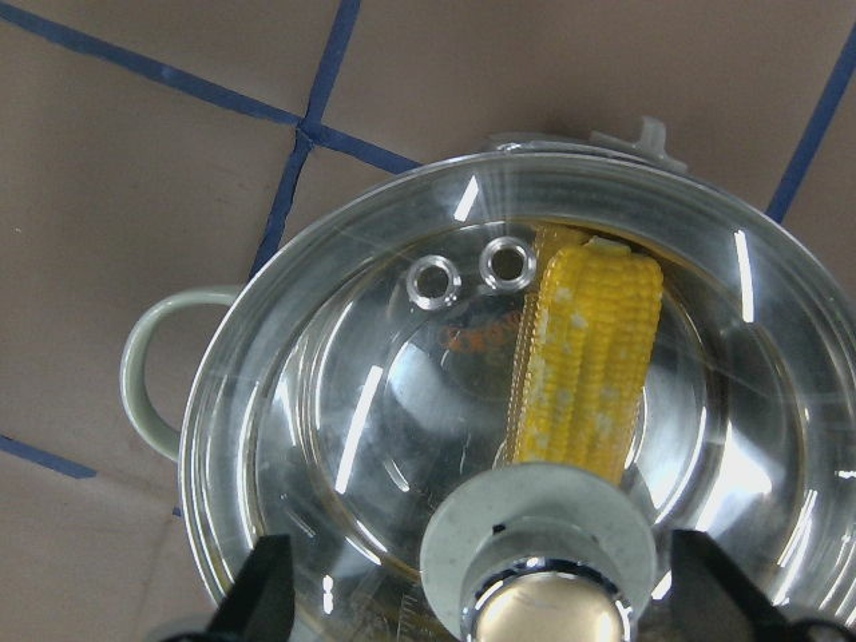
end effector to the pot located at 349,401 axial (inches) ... 5.9
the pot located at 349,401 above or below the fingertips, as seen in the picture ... above
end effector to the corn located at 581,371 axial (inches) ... 3.6
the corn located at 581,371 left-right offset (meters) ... 0.048 to the right
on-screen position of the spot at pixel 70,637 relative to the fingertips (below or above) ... below
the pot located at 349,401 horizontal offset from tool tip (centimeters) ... 5.3 to the left
